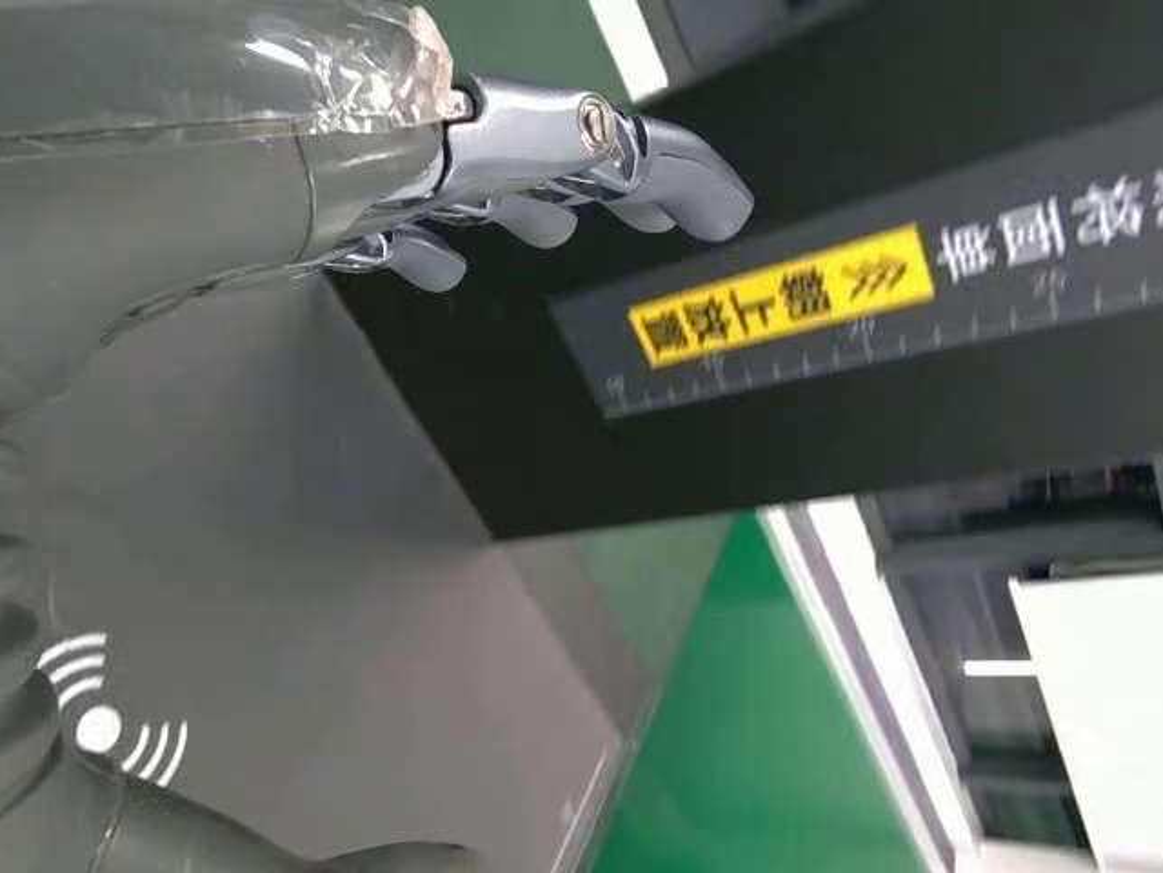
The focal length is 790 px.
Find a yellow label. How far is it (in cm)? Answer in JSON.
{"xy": [858, 280], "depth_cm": 22.8}
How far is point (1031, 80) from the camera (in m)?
0.184
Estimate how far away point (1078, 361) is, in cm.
21.3
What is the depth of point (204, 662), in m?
0.251
